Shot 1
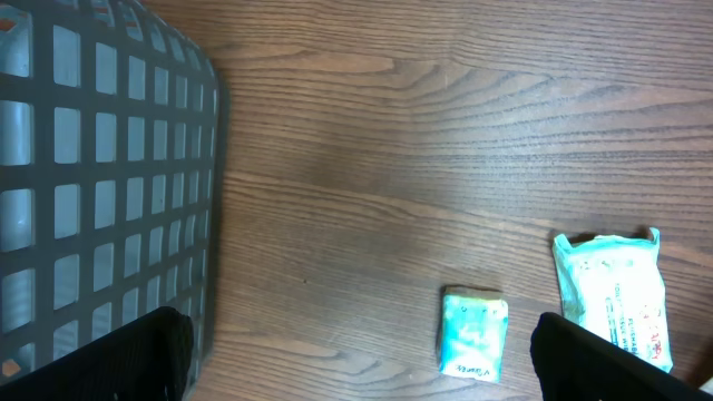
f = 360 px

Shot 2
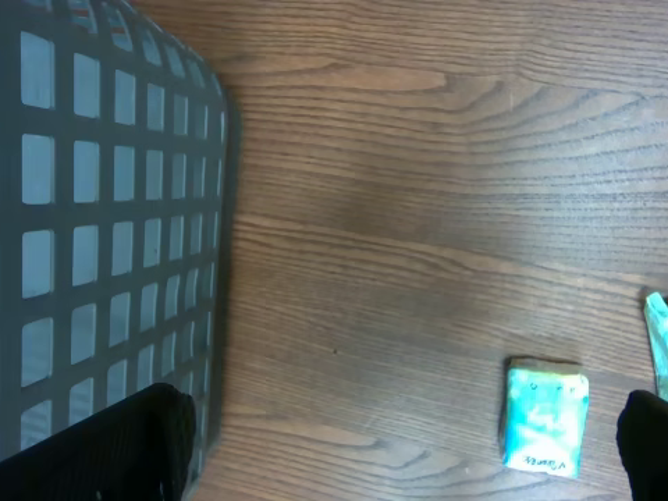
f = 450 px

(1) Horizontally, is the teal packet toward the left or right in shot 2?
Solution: Right
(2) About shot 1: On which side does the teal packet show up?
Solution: Right
